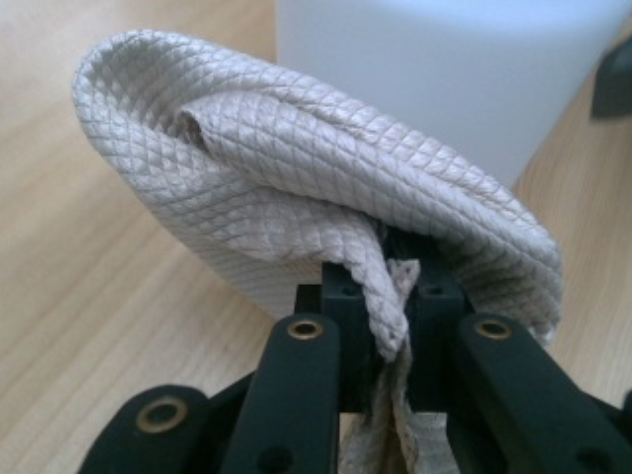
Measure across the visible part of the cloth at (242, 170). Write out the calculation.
Actual size ≈ 12.5 cm
Endpoints: (74, 86), (554, 327)
Size in the image = √((554 - 74)² + (327 - 86)²) = 537 px
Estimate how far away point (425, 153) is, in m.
0.09
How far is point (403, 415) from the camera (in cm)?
8.7
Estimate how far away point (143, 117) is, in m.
0.10
